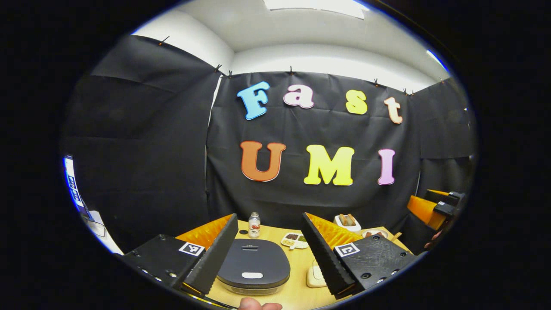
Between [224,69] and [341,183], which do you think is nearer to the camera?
[341,183]

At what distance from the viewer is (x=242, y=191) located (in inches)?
35.42

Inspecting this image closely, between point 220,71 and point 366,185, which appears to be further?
point 220,71

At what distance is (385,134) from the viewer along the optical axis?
2.376 feet

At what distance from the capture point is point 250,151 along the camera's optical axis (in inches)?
36.42

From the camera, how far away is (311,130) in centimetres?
87.4

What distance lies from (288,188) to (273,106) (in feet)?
2.151

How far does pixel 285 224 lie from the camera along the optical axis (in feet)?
2.740

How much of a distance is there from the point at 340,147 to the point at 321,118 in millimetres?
257

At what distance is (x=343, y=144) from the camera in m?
0.836

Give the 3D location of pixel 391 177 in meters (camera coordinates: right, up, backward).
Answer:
(0.793, -0.161, -0.667)

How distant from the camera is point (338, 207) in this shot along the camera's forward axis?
2.598 ft

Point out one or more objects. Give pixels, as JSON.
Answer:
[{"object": "rice cooker", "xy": [252, 268]}, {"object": "wooden table", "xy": [297, 292]}]

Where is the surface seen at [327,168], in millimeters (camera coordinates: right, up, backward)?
(342, -91, -847)

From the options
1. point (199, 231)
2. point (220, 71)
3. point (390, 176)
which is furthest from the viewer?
point (220, 71)

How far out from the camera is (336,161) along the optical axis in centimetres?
84.0

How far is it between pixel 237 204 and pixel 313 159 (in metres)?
0.630

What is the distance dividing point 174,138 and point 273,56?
4.114ft
